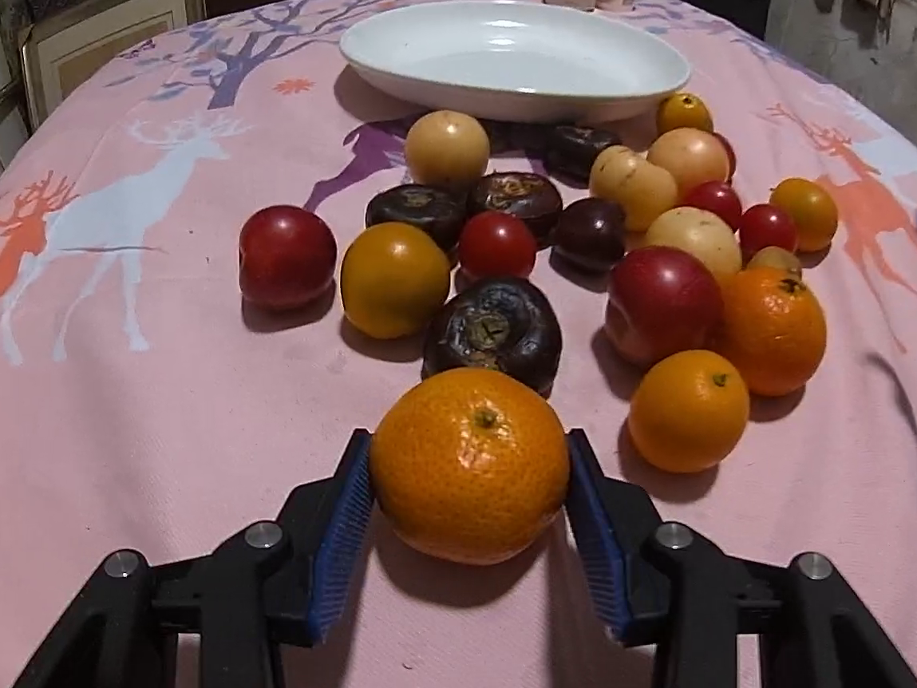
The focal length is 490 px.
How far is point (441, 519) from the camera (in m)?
0.095
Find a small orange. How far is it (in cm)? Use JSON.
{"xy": [689, 409], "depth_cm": 11.9}
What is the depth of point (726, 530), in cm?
12.2
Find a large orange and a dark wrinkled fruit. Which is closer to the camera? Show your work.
Large orange: pixel (467, 460), depth ≈ 9.6 cm
Dark wrinkled fruit: pixel (498, 323), depth ≈ 15.3 cm
Depths: 9.6 < 15.3
Closer to the camera: large orange
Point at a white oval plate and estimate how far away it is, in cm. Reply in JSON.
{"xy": [494, 60], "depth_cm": 35.6}
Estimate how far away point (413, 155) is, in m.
0.206
